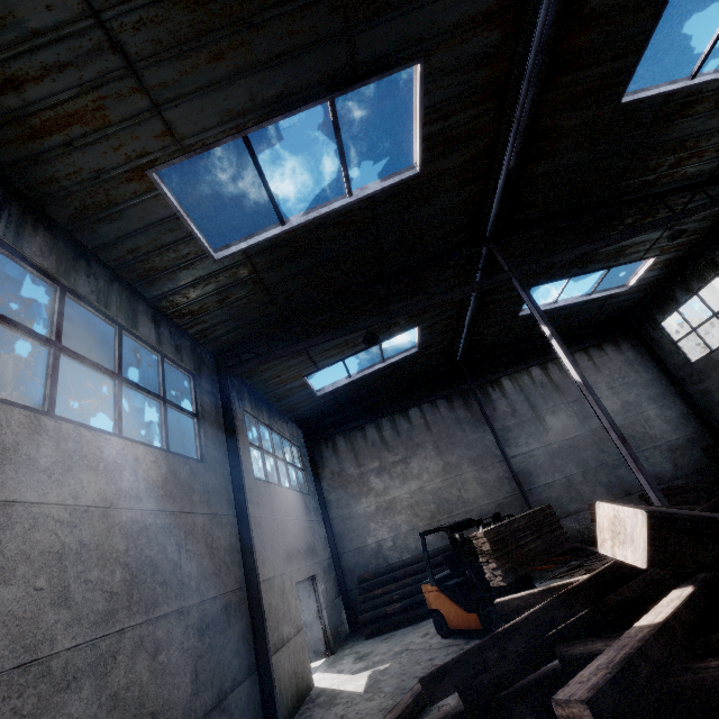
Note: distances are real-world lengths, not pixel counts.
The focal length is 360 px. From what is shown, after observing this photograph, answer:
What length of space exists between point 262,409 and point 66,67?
9248 mm

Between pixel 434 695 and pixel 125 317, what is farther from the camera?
pixel 125 317

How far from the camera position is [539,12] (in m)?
5.57

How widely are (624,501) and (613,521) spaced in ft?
52.0

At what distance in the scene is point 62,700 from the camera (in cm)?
327

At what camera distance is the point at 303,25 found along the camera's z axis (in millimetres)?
4574

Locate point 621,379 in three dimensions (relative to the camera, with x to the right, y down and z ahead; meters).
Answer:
(11.46, 0.86, 15.71)

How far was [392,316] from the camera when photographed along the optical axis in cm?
921

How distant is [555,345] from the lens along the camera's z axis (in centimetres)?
834

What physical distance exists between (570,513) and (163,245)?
15.9m

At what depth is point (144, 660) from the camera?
4.25 m

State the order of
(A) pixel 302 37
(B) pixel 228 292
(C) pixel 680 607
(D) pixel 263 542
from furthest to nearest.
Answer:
(D) pixel 263 542, (B) pixel 228 292, (A) pixel 302 37, (C) pixel 680 607

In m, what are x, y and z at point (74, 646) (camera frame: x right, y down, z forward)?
(-2.80, 2.82, 3.53)

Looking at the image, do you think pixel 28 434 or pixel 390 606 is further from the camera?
pixel 390 606

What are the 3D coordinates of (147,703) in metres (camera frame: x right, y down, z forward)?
(-2.42, 3.93, 4.11)

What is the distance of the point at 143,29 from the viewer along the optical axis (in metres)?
4.05

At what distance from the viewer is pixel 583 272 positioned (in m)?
12.5

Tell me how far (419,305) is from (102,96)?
22.9 ft

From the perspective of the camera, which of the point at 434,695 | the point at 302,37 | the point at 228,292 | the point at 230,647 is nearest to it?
the point at 434,695

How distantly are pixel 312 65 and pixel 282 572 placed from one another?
33.9 ft

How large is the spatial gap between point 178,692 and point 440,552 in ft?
32.6

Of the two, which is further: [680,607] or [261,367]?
[261,367]

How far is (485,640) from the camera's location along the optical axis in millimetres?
3955
